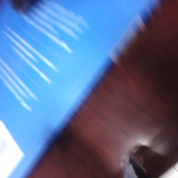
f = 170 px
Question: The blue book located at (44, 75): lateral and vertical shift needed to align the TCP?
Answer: left 20 mm, up 11 mm

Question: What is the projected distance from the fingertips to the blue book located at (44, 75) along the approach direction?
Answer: 90 mm

